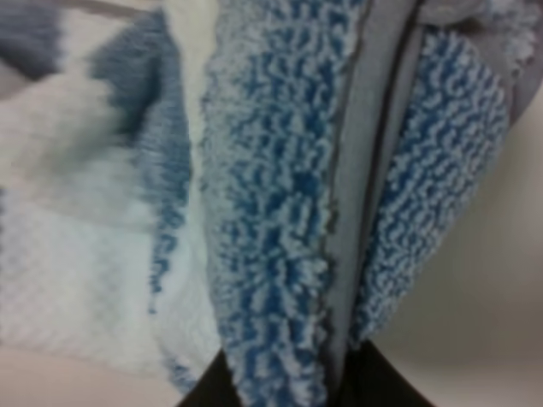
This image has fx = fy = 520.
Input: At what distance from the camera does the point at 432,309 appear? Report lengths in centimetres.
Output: 27
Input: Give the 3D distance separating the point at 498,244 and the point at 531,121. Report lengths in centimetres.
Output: 6
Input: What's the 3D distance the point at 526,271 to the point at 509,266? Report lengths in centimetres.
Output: 1
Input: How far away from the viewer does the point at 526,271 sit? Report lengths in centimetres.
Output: 27
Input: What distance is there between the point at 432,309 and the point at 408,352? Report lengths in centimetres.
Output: 3
